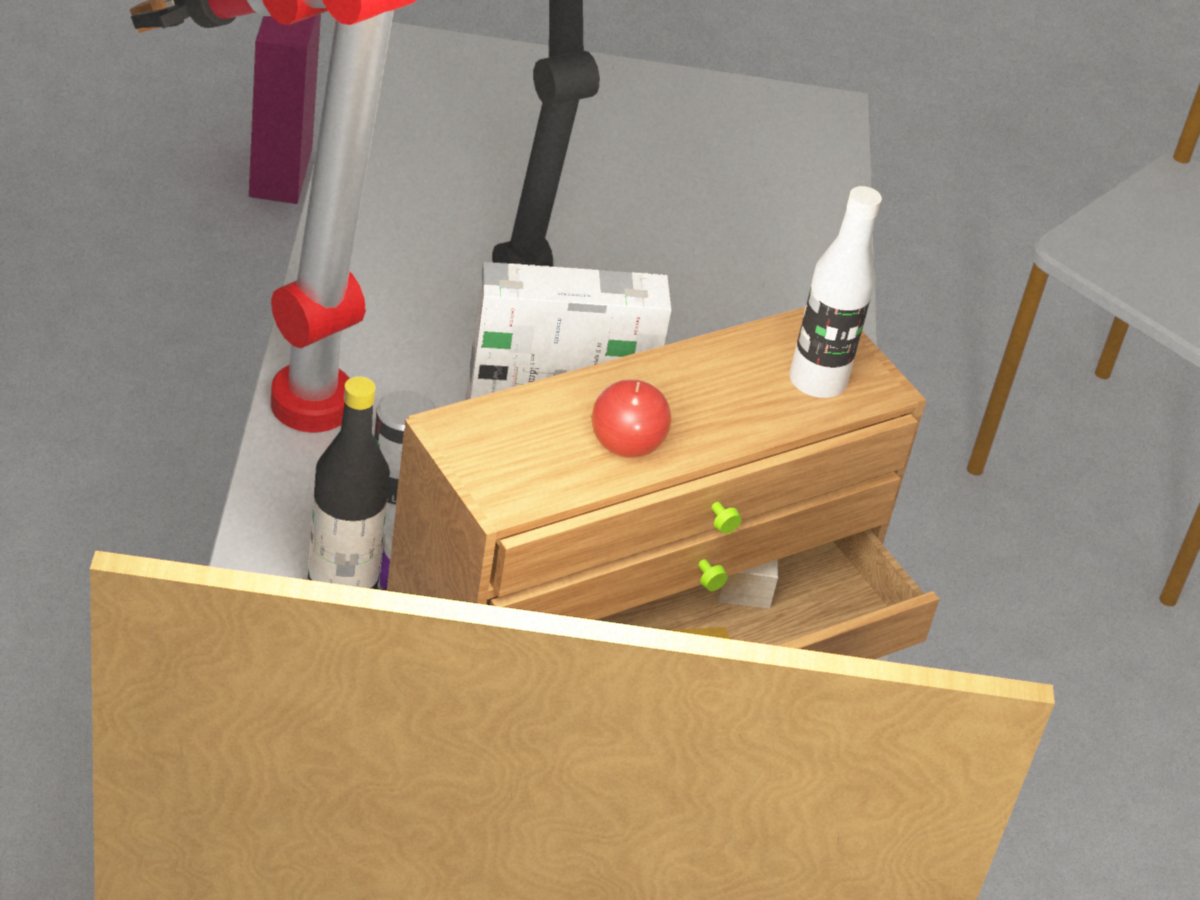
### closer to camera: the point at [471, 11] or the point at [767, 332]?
point at [767, 332]

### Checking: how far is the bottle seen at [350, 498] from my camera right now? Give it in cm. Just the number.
243

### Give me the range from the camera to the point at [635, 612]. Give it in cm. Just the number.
249

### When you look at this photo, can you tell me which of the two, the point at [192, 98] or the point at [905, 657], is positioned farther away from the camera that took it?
point at [192, 98]

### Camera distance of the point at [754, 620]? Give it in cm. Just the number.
250

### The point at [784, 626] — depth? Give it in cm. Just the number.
250

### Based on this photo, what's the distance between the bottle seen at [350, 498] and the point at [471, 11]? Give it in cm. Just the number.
245

